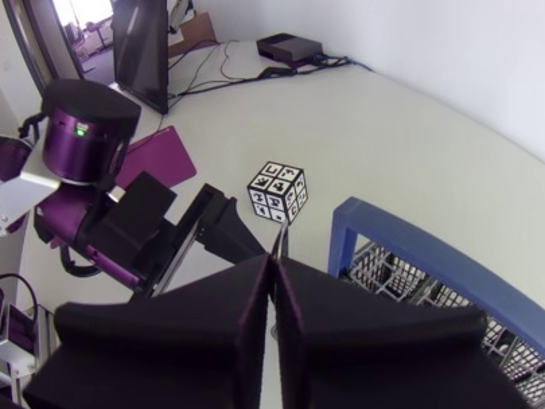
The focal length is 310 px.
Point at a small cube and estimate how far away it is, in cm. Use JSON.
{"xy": [277, 193], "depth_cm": 40.6}
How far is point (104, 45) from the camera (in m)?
3.73
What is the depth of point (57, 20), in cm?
298.4
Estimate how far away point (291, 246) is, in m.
0.41
